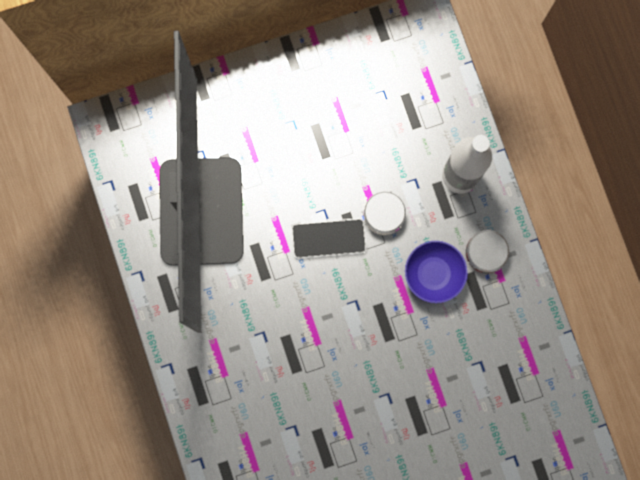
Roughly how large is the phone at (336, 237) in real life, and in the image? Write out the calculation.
Actual size ≈ 14.8 cm
Edge pixels: (292, 241), (365, 235)
Size in pixels = √((365 - 292)² + (241 - 235)²) = 73 px
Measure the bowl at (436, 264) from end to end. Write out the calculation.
Actual size ≈ 12.4 cm
Edge pixels: (436, 240), (436, 302)
Size in pixels = 302 - 240 = 62 px
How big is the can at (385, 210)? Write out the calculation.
Actual size ≈ 8.3 cm
Edge pixels: (375, 231), (393, 194)
Size in pixels = √((393 - 375)² + (231 - 194)²) = 41 px
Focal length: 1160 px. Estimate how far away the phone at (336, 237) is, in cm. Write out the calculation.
Distance = focal length × actual size / size in pixels = 1160 × 14.8 / 73 = 235.2 cm
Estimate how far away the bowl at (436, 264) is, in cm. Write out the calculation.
Distance = focal length × actual size / size in pixels = 1160 × 12.4 / 62 = 232.0 cm
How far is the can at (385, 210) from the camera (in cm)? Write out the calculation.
Distance = focal length × actual size / size in pixels = 1160 × 8.3 / 41 = 234.8 cm
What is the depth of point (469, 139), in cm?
218.7
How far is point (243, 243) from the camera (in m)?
2.357
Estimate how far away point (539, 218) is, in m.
3.030
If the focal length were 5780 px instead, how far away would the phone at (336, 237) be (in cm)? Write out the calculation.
Distance = focal length × actual size / size in pixels = 5780 × 14.8 / 73 = 1171.8 cm
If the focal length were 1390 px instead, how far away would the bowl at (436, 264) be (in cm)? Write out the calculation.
Distance = focal length × actual size / size in pixels = 1390 × 12.4 / 62 = 278.0 cm
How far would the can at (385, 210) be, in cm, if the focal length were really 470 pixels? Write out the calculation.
Distance = focal length × actual size / size in pixels = 470 × 8.3 / 41 = 95.1 cm
